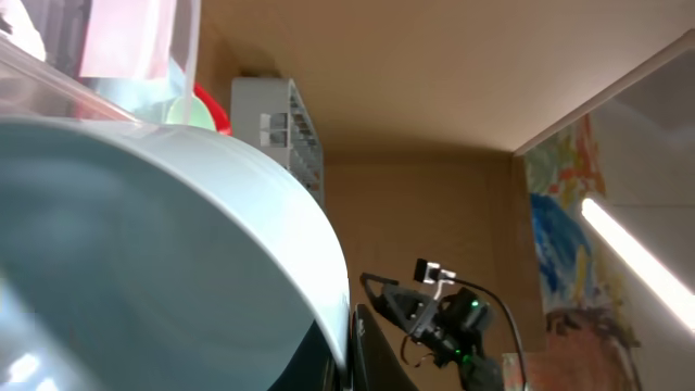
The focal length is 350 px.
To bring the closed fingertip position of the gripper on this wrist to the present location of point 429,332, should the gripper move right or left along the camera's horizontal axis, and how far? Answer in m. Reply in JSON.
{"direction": "right", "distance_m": 0.132}

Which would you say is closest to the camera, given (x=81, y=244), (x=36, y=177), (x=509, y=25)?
(x=36, y=177)

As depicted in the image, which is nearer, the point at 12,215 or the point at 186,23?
the point at 12,215

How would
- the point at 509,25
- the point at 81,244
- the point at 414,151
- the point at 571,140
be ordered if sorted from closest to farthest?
the point at 81,244 < the point at 509,25 < the point at 414,151 < the point at 571,140

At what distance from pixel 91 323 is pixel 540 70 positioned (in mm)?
751

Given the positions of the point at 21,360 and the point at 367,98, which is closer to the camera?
the point at 21,360

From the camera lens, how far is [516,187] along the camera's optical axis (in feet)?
3.566

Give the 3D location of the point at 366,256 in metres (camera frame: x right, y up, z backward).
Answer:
(0.045, -0.185, -1.089)

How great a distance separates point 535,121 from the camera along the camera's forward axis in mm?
868

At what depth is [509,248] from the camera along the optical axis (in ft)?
3.463

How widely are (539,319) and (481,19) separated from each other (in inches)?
34.29

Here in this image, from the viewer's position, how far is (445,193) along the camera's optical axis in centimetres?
109.7

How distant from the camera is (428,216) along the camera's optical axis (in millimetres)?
1091

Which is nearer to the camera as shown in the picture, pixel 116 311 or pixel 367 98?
pixel 116 311

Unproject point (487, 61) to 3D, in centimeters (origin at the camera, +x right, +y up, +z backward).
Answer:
(24.3, 24.4, -63.1)

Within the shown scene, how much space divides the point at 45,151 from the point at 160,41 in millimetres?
167

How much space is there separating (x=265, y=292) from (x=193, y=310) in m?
0.038

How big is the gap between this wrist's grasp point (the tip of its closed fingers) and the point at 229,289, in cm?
5.9

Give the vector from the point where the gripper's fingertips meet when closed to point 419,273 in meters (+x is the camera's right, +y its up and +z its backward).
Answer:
(0.124, -0.105, -0.545)

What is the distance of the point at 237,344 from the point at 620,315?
4.432ft

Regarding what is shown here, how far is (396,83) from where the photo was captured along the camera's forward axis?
0.702 metres

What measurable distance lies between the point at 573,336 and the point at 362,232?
746 mm

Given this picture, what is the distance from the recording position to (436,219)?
1.086 meters

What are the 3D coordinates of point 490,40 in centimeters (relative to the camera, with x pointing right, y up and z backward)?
(22.8, 25.8, -57.9)

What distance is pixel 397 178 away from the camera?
44.08 inches

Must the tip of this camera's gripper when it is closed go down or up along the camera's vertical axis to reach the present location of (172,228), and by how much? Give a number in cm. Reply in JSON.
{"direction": "up", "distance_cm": 2.2}

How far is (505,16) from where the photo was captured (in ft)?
1.714
